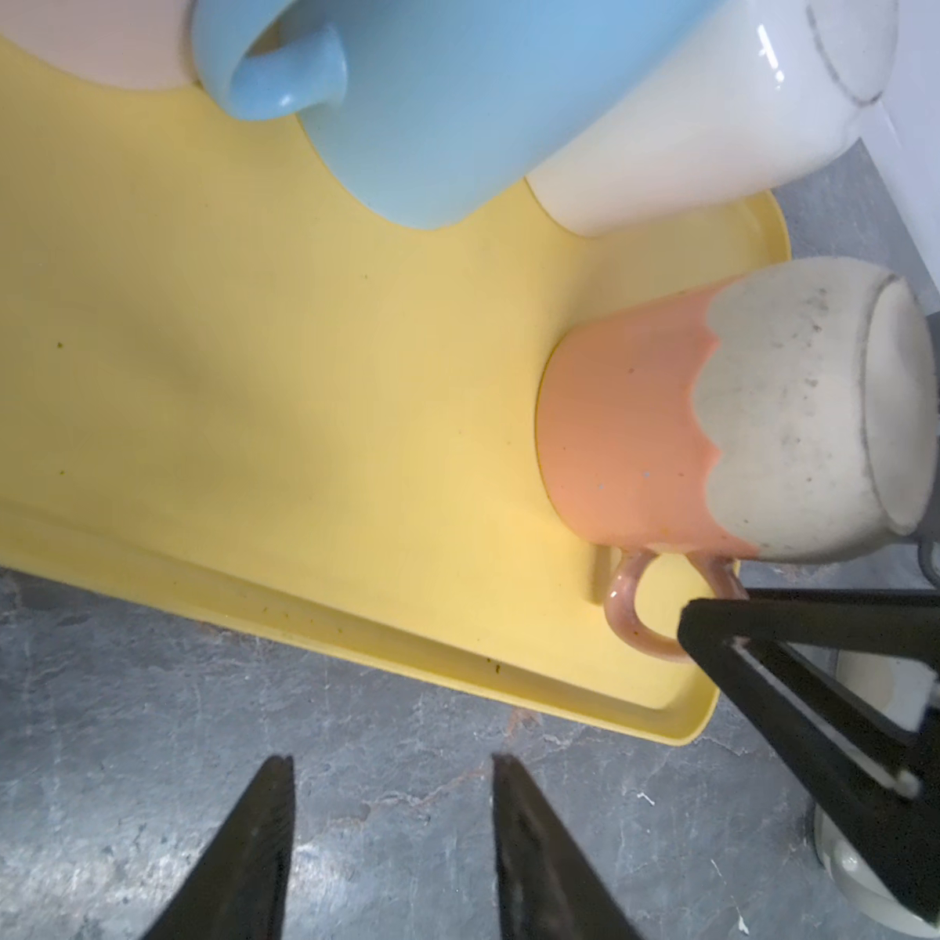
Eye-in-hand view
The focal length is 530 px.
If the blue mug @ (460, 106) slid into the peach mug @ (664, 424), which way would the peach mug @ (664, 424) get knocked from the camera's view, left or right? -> right
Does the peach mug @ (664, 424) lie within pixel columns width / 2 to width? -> yes
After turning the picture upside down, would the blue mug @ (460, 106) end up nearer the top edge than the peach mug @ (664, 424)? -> no
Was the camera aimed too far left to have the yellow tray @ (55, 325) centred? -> no
